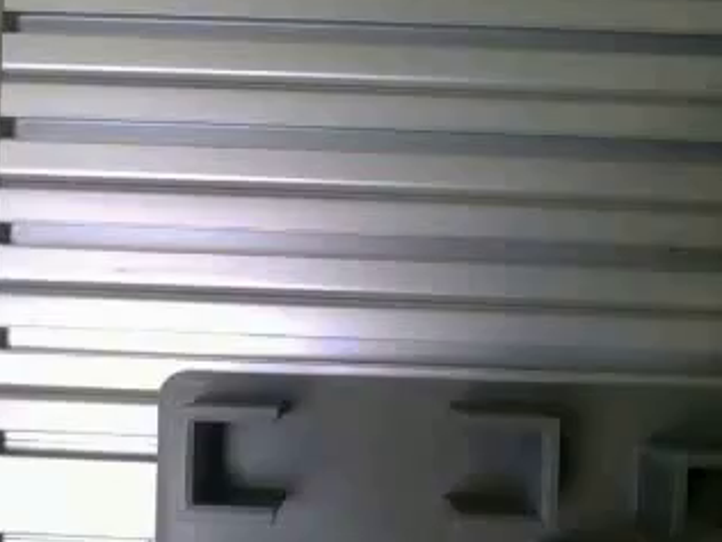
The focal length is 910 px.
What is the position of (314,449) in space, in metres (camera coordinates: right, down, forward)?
(-0.018, 0.066, 0.331)

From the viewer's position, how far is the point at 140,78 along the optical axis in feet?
1.140

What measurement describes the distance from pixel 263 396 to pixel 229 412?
0.118 ft

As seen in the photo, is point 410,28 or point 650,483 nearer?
point 650,483

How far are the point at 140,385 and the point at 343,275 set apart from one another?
8.8 centimetres

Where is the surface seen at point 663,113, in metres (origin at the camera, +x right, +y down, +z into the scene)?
(0.113, -0.058, 0.350)

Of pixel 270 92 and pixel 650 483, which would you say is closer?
pixel 650 483

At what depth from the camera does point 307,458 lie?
33.0 centimetres

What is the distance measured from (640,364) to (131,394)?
0.635 feet

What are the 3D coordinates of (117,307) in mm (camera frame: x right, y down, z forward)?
(-93, 14, 341)

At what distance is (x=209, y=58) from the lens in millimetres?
348

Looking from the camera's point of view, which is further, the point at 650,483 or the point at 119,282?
the point at 119,282

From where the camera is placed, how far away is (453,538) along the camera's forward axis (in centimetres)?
32.9

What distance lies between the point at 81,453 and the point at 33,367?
3.8 centimetres

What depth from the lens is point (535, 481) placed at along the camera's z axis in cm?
30.4

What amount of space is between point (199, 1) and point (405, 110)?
8.8 centimetres

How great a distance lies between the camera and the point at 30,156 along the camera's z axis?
1.128 feet

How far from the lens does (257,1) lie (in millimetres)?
350

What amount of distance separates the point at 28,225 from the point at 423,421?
16.7 cm

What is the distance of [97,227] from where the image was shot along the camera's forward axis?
1.127 feet

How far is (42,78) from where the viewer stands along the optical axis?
34.7cm
